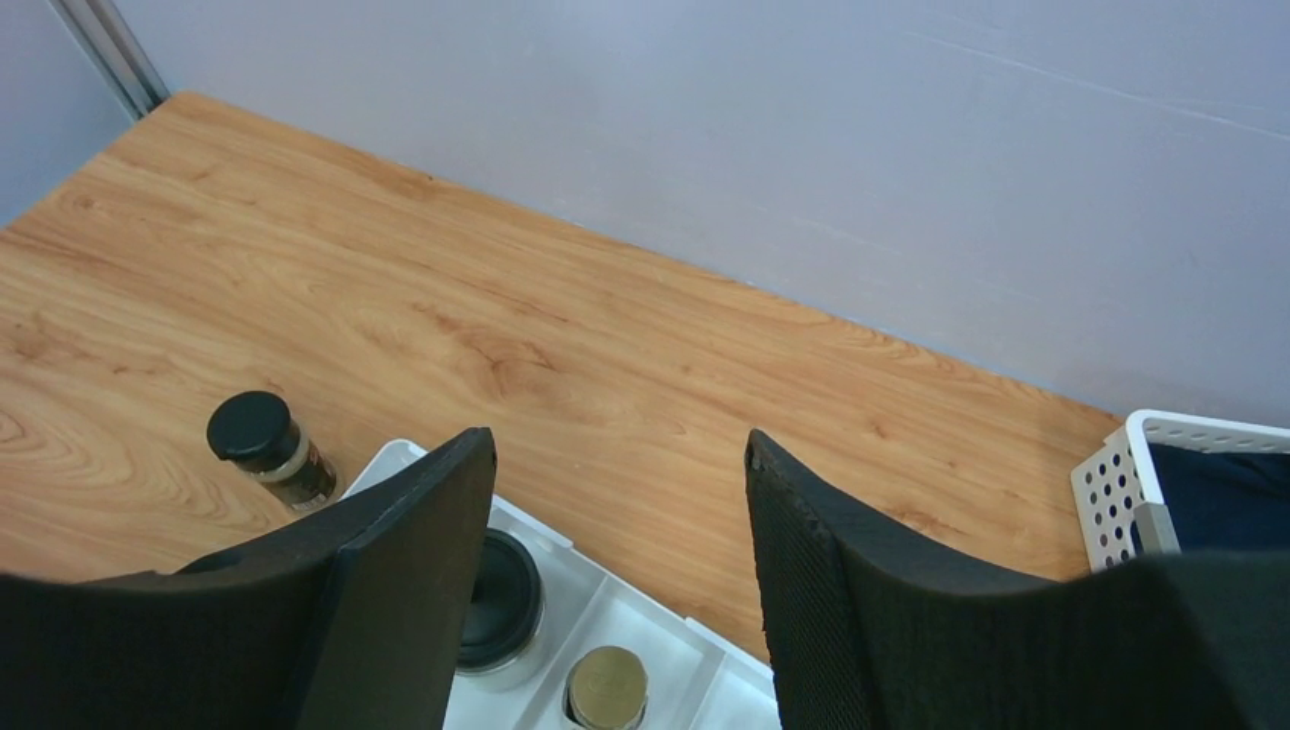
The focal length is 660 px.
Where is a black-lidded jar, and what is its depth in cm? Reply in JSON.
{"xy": [257, 440], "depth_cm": 33.8}
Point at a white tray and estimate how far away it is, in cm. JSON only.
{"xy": [709, 683], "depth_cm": 38.4}
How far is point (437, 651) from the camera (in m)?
0.110
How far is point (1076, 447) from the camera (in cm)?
49.0
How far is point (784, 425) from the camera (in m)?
0.484
